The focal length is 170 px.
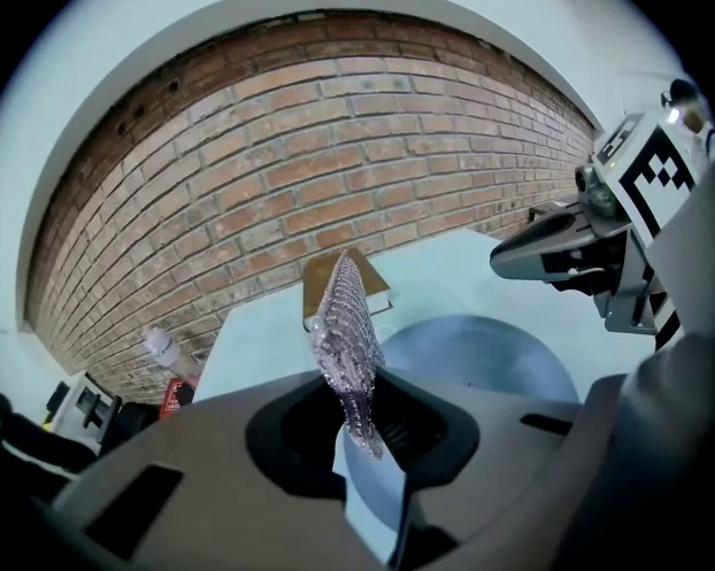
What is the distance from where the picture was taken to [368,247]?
0.482 meters

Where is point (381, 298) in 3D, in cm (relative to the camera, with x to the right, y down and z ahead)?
(4.0, 2.2, 29.6)

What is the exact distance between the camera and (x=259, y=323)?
36.1cm

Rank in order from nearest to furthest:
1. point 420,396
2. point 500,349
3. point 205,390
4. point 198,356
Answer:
point 420,396
point 500,349
point 205,390
point 198,356

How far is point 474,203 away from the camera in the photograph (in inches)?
20.01

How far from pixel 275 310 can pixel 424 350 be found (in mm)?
333

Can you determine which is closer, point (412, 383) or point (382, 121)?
point (412, 383)

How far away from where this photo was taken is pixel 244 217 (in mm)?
353

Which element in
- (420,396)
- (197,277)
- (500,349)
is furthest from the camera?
(197,277)

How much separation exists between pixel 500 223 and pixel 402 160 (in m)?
0.522

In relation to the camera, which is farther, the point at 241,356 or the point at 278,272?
the point at 278,272

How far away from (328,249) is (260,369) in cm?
32.1

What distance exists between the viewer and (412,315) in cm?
28.8

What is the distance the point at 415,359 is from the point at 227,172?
514mm

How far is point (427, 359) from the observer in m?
0.209

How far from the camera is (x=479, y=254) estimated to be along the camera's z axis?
0.381 metres

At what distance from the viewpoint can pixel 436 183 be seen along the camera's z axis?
0.440m

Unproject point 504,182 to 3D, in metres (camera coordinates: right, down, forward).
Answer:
(0.572, -0.397, 0.497)

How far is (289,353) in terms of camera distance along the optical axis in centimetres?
27.7

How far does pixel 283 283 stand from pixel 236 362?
0.794 feet

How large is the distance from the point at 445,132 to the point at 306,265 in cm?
55.5

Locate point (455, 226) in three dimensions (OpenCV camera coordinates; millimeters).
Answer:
(334, -197, 529)

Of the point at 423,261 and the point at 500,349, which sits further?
the point at 423,261
